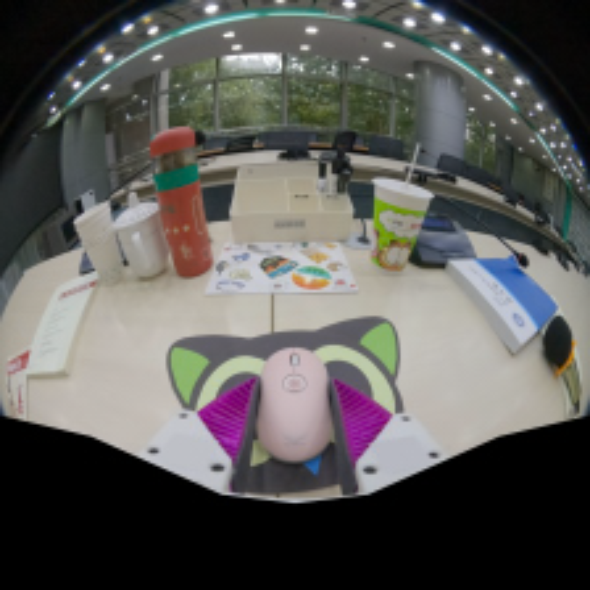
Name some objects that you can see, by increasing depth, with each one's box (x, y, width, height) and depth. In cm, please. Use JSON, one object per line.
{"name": "red thermos bottle", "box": [150, 126, 63, 151], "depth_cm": 21.7}
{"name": "cartoon mouse pad", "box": [166, 316, 237, 179], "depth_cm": 22.6}
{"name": "white plastic cup", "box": [371, 176, 64, 95], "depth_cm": 26.1}
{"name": "white mug", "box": [116, 192, 53, 87], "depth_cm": 26.7}
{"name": "white plastic cup", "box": [82, 229, 42, 58], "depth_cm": 28.6}
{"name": "sticker sheet", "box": [205, 242, 153, 53], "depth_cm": 34.7}
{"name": "beige desk organizer", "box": [229, 161, 124, 81], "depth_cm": 40.2}

